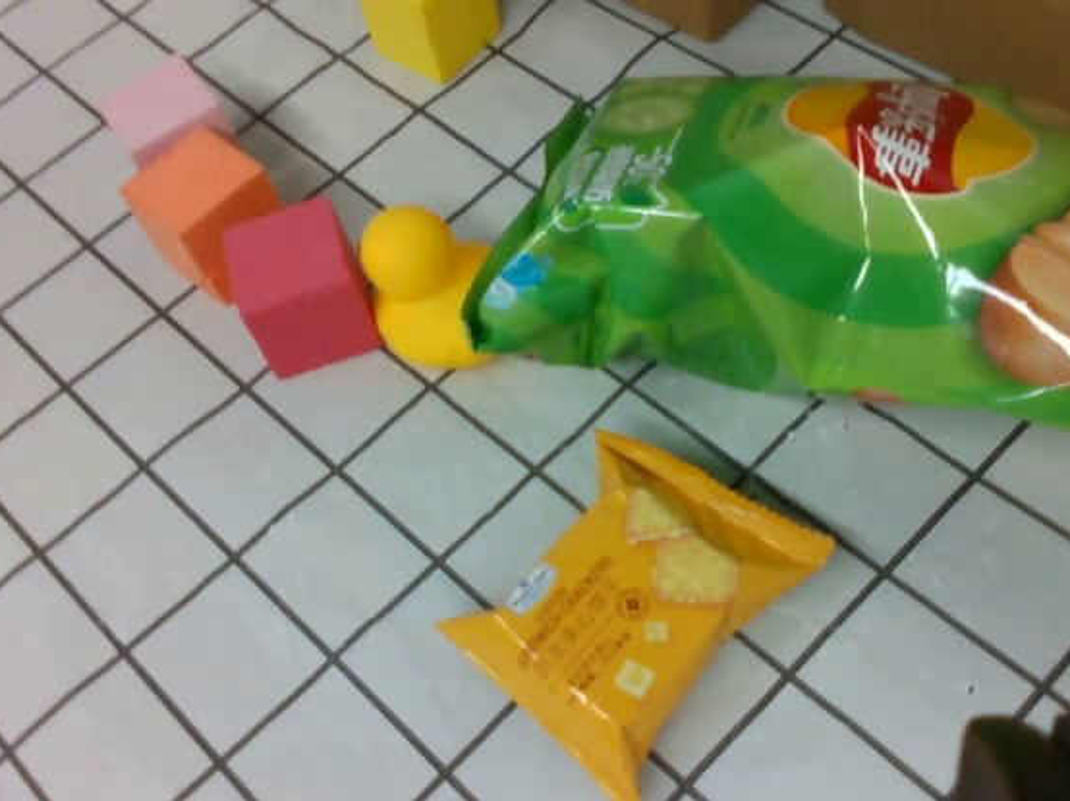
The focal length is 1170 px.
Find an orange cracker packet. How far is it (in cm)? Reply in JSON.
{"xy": [615, 622], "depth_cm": 28.5}
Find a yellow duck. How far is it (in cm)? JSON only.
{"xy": [422, 271], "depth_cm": 34.8}
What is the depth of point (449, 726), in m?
0.305
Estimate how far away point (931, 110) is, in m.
0.293
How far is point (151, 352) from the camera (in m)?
0.383
